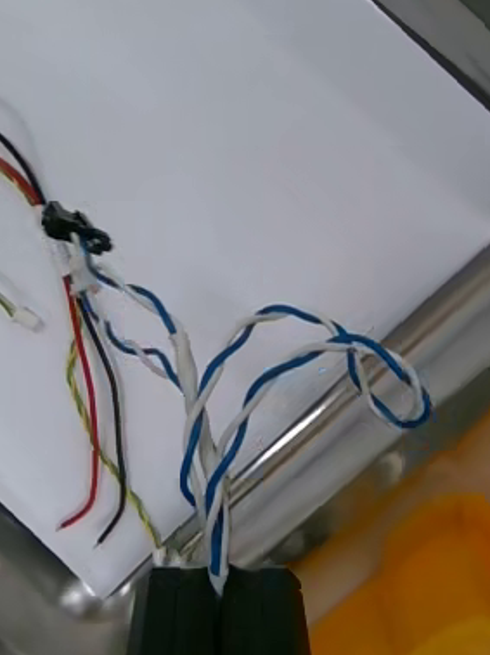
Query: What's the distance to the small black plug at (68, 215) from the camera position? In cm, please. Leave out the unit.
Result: 21.7
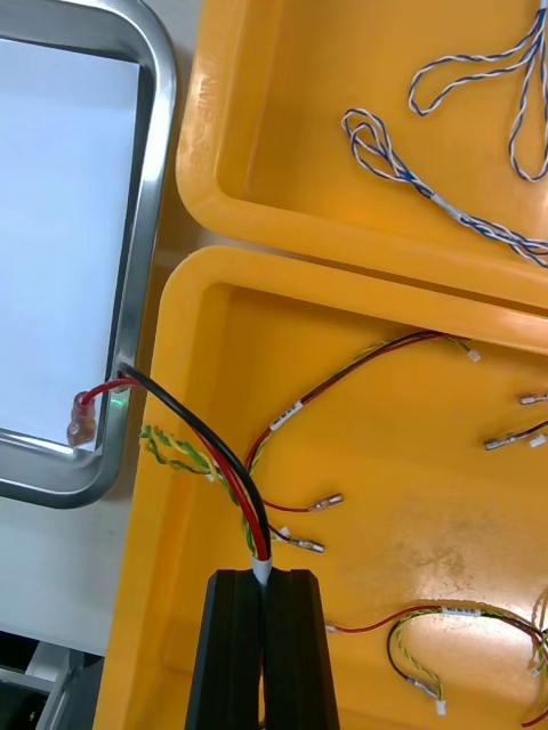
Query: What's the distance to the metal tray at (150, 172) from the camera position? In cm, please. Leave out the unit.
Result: 20.8
